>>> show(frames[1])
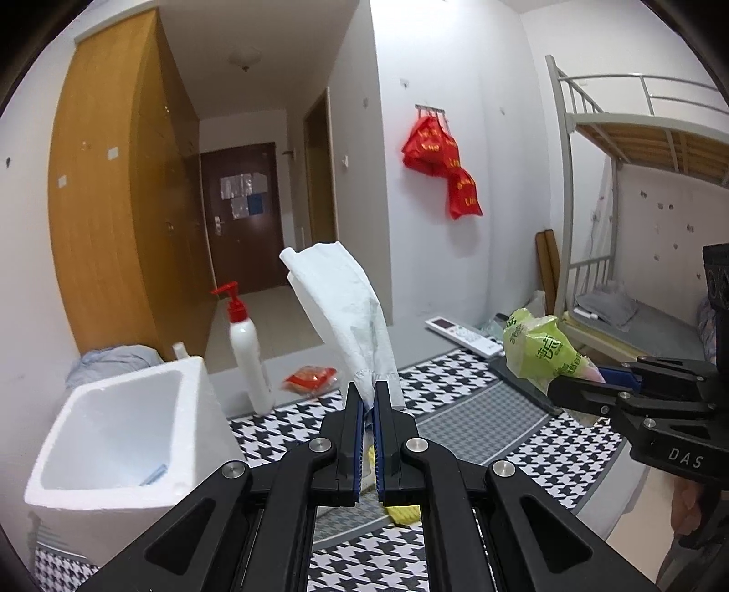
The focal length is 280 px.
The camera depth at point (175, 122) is 1.51 m.
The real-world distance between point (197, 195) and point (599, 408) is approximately 3.72 m.
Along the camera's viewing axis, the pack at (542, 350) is 0.13 m out.
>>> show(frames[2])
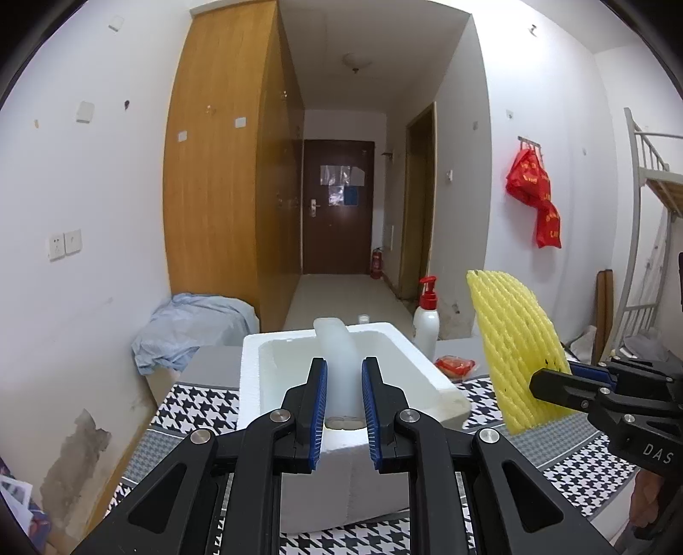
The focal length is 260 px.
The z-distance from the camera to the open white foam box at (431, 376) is 0.22 m.
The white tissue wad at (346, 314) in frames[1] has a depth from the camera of 0.13 m.
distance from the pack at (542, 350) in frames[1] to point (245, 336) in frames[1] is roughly 0.34 m
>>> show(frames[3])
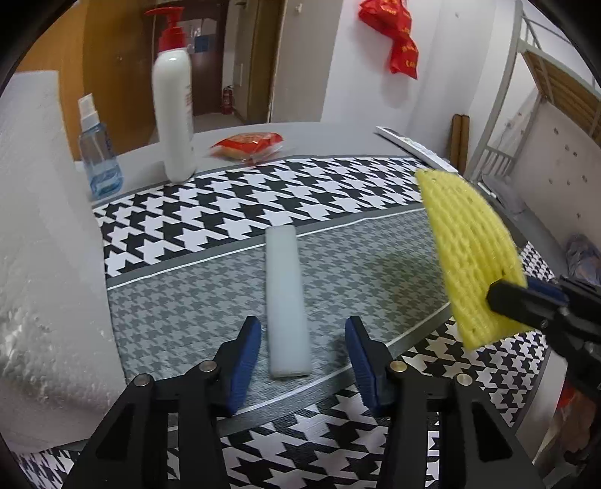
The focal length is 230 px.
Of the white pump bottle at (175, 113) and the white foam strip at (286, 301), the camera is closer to the white foam strip.
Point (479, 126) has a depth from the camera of 1.43 m.
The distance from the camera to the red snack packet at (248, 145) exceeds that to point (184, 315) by 0.12 m.
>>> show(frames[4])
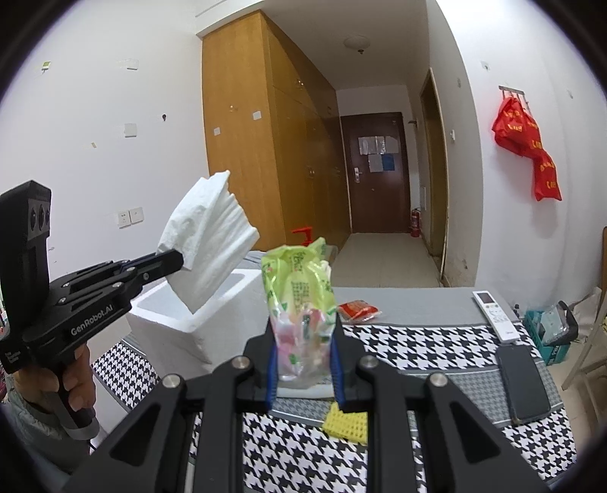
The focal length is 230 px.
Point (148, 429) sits 0.05 m from the camera.
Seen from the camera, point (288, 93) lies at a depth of 1.57 m.
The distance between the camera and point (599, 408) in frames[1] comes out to 0.10 m.
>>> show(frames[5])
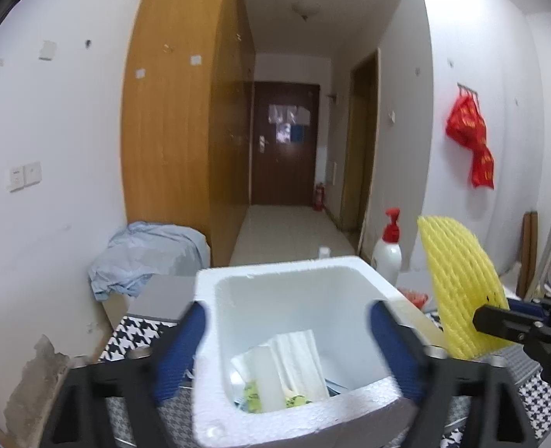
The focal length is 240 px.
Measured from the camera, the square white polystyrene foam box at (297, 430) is 0.08 m away.
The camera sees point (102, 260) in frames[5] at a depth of 0.99 m.
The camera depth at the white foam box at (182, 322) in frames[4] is 0.24 m.
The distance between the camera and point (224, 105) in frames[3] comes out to 2.70 m.
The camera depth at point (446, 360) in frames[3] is 0.13 m.
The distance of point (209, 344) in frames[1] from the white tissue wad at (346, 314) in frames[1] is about 2.59 m.
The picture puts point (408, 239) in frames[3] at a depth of 0.20 m.
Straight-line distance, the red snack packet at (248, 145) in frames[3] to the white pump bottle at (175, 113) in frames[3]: 0.10 m.
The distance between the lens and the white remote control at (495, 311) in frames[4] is 0.36 m.
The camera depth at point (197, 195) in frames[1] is 2.71 m.
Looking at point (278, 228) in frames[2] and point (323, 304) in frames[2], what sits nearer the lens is point (278, 228) in frames[2].
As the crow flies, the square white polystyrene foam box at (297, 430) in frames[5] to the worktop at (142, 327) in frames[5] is 0.37 m.
